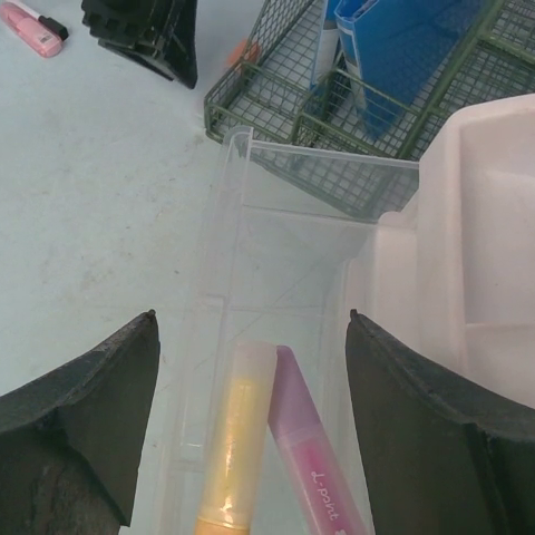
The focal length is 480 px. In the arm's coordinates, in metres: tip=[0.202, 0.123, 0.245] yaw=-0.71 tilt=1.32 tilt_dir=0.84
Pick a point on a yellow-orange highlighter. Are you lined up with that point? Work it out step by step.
Yellow-orange highlighter: at (237, 447)
Going straight down, the gripper lands at: (237, 374)
Gap right in the image ~ 0.001 m
Gap up in the image ~ -0.032 m
Image right, in the arm's axes = (cos(yaw), sin(yaw)) = (cos(-0.71), sin(-0.71)) = (0.758, -0.652)
Image up, in the arm's axes = (-sin(yaw), cos(yaw)) = (0.652, 0.758)
Move = gap right * image right + gap up * image up = 0.001 * (0.758, -0.652) + (-0.032) * (0.652, 0.758) = (-0.020, -0.025) m
New position = tip + move = (0.202, 0.123) + (-0.020, -0.025) = (0.182, 0.098) m
Length of the move = sqrt((-0.020)**2 + (-0.025)**2) = 0.032 m
Lined up (within 0.02 m)? 0.032 >= 0.02, so no
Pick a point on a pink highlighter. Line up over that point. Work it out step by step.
Pink highlighter: at (309, 447)
Going straight down, the gripper lands at: (237, 374)
Gap right in the image ~ 0.033 m
Gap up in the image ~ -0.031 m
Image right, in the arm's axes = (cos(yaw), sin(yaw)) = (cos(-0.71), sin(-0.71)) = (0.758, -0.652)
Image up, in the arm's axes = (-sin(yaw), cos(yaw)) = (0.652, 0.758)
Move = gap right * image right + gap up * image up = 0.033 * (0.758, -0.652) + (-0.031) * (0.652, 0.758) = (0.005, -0.045) m
New position = tip + move = (0.202, 0.123) + (0.005, -0.045) = (0.207, 0.078) m
Length of the move = sqrt(0.005**2 + (-0.045)**2) = 0.045 m
Lined up before moving (within 0.02 m)? 0.045 >= 0.02, so no
